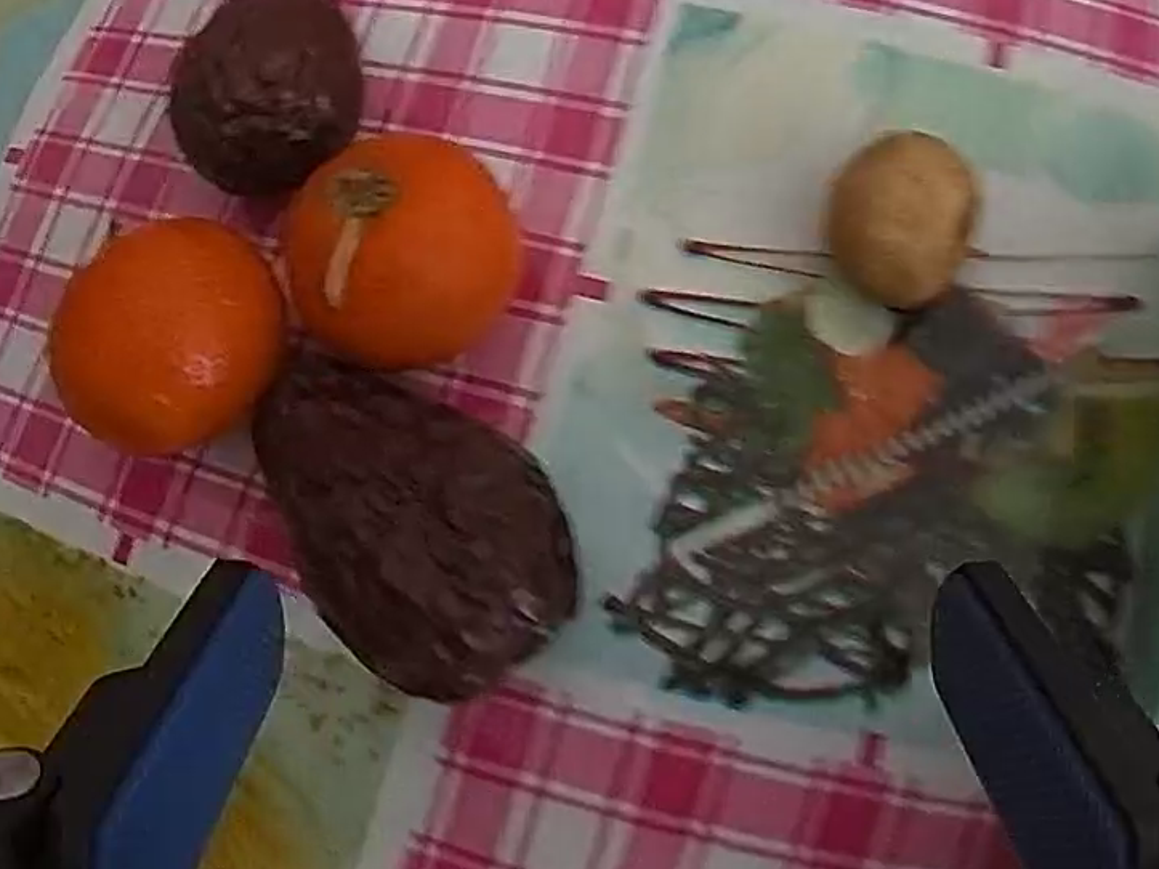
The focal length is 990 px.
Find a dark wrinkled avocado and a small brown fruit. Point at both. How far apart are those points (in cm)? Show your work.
Dark wrinkled avocado: pixel (270, 76), depth ≈ 14.6 cm
Small brown fruit: pixel (903, 206), depth ≈ 13.6 cm
Gap in the image plane ≈ 9.8 cm
Depth gap = 14.6 − 13.6 = 1.0 cm
Distance = √(gap in the image plane² + depth gap²) = √(9.8² + 1.0²) = 9.9 cm
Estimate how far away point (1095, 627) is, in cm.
13.1
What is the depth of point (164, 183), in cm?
17.3
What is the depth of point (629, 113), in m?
0.17
